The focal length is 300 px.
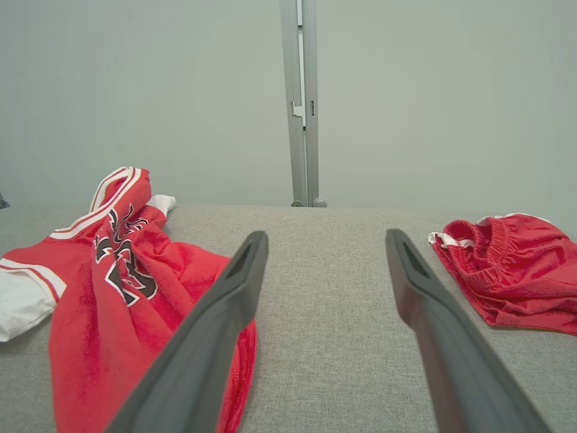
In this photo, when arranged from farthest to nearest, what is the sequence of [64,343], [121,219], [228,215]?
[228,215], [121,219], [64,343]

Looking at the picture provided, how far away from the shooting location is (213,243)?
1.307 feet

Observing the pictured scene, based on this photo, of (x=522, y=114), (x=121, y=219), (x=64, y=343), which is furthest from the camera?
(x=522, y=114)

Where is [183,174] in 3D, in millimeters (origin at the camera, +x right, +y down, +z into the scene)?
(-300, -119, 877)

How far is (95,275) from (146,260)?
46 millimetres

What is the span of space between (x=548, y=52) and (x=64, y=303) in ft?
3.082

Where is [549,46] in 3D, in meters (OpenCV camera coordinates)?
(0.569, -0.373, 0.577)

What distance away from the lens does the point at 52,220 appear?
508 mm

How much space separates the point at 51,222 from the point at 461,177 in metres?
0.877

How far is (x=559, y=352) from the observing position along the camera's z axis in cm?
22.1

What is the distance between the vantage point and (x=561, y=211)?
0.724 meters

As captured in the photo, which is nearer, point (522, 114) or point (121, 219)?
point (121, 219)

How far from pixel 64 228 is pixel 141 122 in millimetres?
483

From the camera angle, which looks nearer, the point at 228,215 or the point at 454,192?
the point at 228,215

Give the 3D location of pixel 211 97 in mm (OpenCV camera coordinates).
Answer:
(-194, -299, 764)

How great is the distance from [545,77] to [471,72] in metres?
0.167

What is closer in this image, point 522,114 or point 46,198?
point 522,114

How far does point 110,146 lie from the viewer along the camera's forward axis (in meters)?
0.874

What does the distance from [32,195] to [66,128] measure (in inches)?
11.67

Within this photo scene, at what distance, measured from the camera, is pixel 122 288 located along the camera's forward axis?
27.4cm

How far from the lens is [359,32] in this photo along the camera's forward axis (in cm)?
64.7

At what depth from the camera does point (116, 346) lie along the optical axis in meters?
0.227

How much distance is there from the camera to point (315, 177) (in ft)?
2.694
